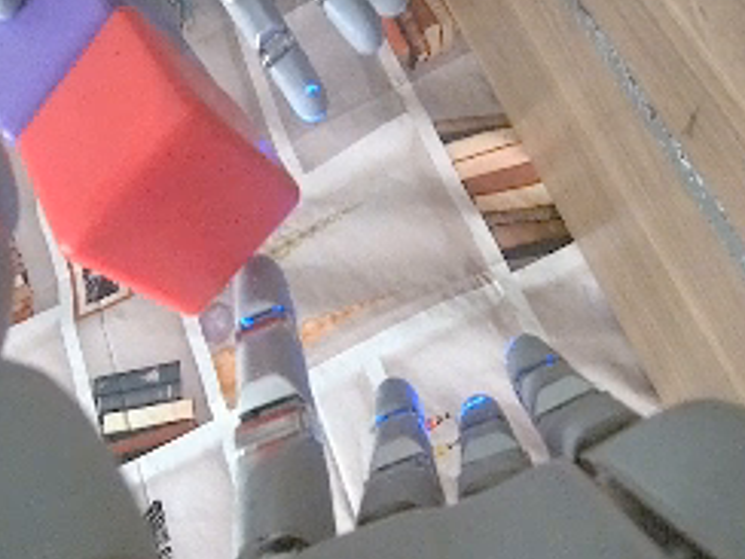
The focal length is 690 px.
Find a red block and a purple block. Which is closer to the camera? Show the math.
Red block: pixel (169, 197), depth ~ 13.9 cm
Purple block: pixel (32, 44), depth ~ 16.0 cm
Depths: 13.9 < 16.0
Closer: red block
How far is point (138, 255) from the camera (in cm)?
14.4
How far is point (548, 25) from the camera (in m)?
0.480
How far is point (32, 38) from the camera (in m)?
0.160
